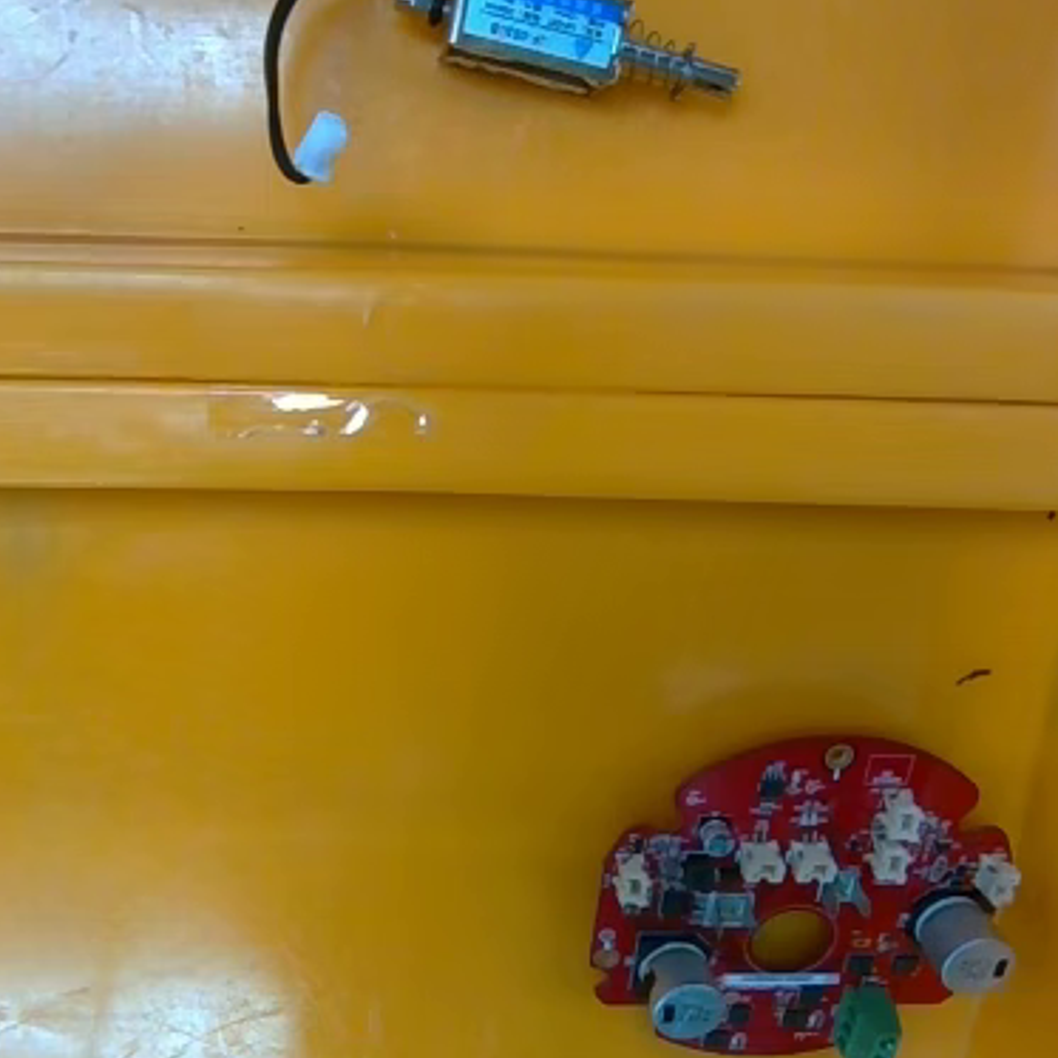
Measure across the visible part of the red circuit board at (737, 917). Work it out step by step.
Physical span ≈ 8.5 cm
Endpoints: (598, 971), (961, 831)
Span in the image = √((961 − 598)² + (971 − 831)²) = 389 px
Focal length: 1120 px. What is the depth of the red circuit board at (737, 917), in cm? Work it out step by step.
Depth = focal length × physical span / span in the image = 1120 × 8.5 / 389 = 24.5 cm
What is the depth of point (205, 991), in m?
0.26
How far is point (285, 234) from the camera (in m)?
0.21
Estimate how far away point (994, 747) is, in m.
0.25
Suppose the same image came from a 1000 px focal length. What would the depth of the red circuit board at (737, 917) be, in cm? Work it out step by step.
Depth = focal length × physical span / span in the image = 1000 × 8.5 / 389 = 21.9 cm
